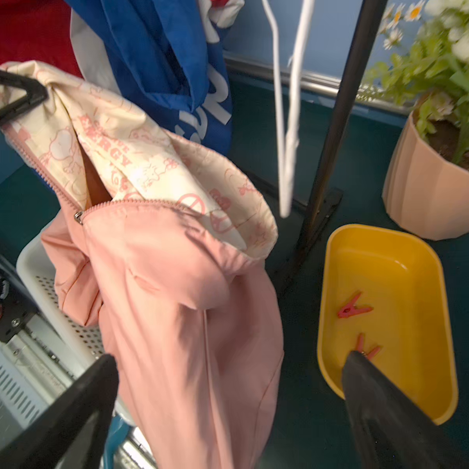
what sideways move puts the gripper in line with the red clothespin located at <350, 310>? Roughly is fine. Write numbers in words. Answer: Twenty-one centimetres right.
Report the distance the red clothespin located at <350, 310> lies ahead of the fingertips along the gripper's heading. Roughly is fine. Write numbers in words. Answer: Twenty-seven centimetres.
